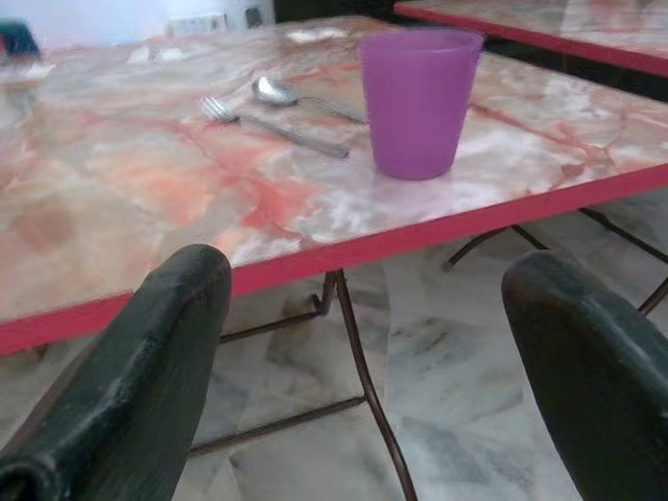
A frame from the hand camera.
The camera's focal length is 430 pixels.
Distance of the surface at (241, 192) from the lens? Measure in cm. 27.8cm
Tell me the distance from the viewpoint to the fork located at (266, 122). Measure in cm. 38.8cm
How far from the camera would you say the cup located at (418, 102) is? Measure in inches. 9.5in
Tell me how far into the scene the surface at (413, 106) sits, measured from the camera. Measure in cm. 24.2cm
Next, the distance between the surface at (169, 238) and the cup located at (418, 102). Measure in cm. 16.1cm
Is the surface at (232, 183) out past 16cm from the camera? yes
